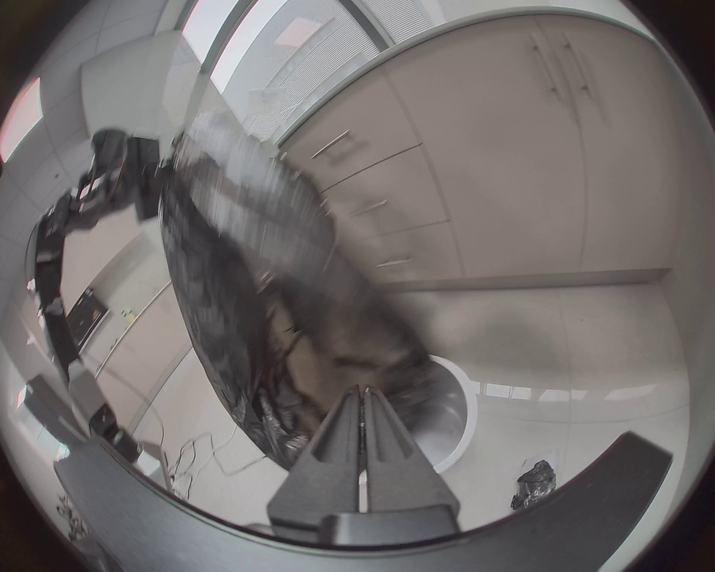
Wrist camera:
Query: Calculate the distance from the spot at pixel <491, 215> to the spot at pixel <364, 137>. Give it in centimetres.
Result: 39.5
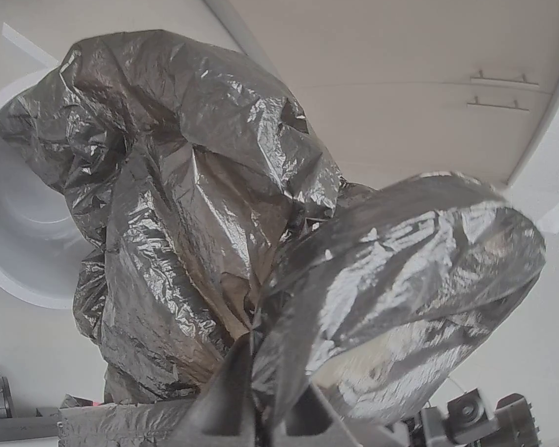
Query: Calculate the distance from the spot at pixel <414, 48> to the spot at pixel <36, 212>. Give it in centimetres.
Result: 75.6
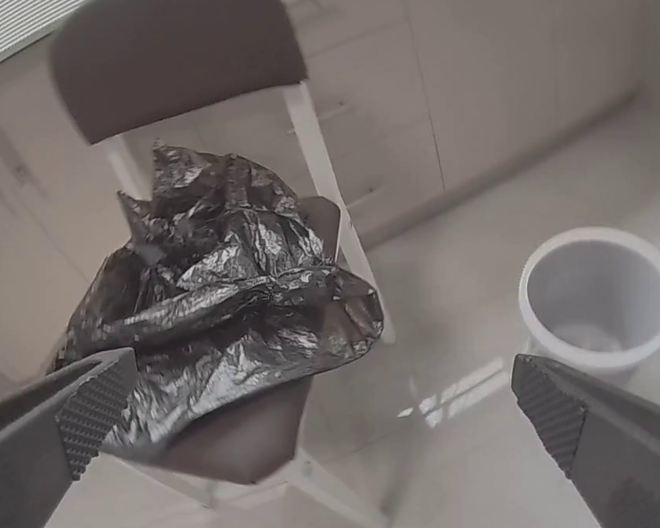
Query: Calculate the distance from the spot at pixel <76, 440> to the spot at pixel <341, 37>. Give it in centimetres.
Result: 71.9
